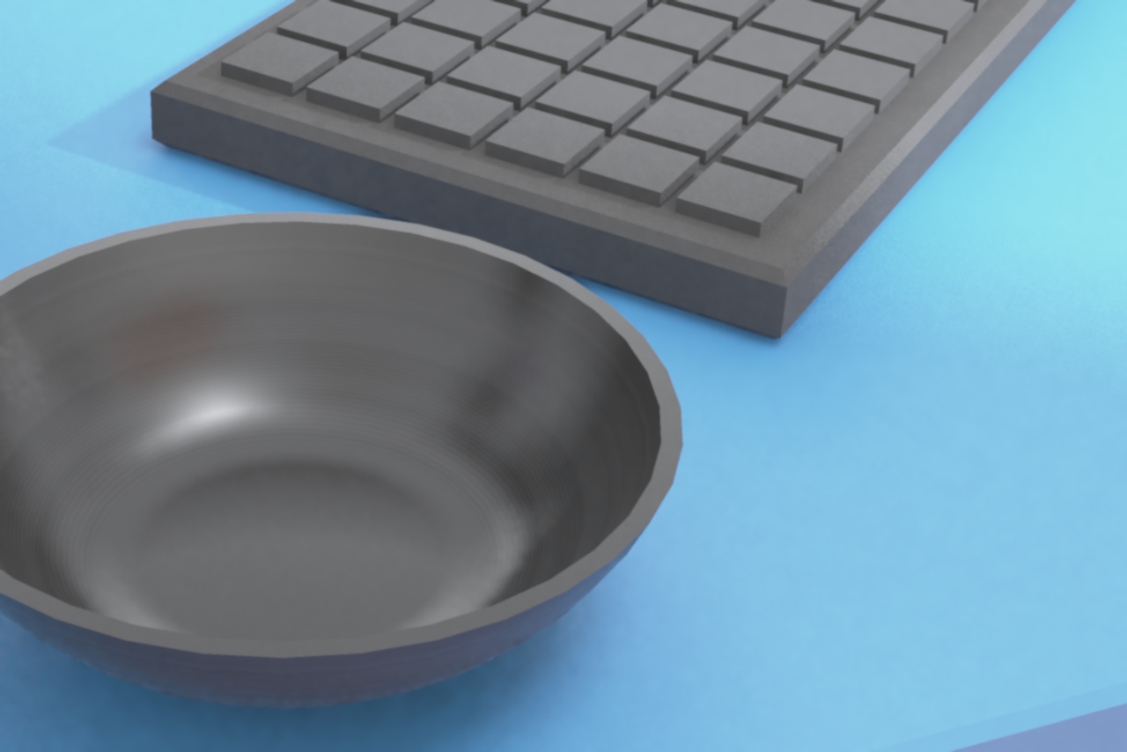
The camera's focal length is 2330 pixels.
Input: Can you tell how much farther the camera is from point (216, 13) than from point (557, 505), in cm?
Output: 16.0
Input: Can you tell how much farther the camera is from point (545, 258) than from the bowl at (314, 453), in cm?
Output: 5.6
Input: Can you tell how much farther the camera is from point (404, 219) than from point (721, 617), in cm?
Output: 8.9
Input: Can you tell how much farther the camera is from point (1068, 147) than from point (202, 381), in cm?
Output: 10.9
Input: Distance from the bowl at (314, 453) to point (545, 258), in cm?
Output: 7.4
